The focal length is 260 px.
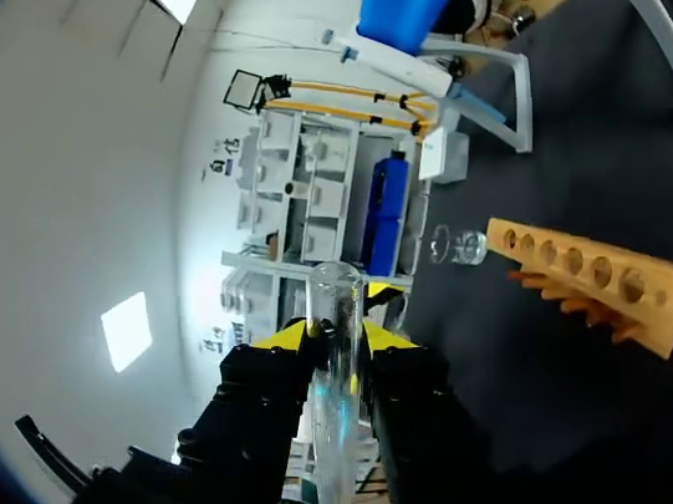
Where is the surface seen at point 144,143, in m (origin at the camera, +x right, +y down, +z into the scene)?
(-1.622, -0.867, 1.633)

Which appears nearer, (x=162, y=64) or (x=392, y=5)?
(x=392, y=5)

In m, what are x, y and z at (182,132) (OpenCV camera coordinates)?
(-1.584, -1.181, 2.136)

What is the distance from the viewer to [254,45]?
196.9 centimetres

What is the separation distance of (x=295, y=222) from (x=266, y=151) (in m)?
0.70

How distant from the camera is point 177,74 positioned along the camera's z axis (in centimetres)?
168.6

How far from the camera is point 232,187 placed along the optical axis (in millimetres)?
2313

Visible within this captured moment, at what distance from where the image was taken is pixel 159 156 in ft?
6.21

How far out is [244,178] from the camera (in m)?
2.29

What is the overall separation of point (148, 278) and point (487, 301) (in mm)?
2678

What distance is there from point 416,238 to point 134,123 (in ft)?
8.19

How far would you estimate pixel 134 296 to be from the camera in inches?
70.33

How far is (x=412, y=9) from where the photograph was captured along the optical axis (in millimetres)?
142

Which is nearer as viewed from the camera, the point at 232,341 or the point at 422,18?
the point at 422,18

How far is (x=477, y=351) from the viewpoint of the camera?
367mm

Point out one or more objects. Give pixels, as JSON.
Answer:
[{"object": "beaker", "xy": [462, 245]}]

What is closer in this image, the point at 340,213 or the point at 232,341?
the point at 340,213

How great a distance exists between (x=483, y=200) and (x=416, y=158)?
1857mm
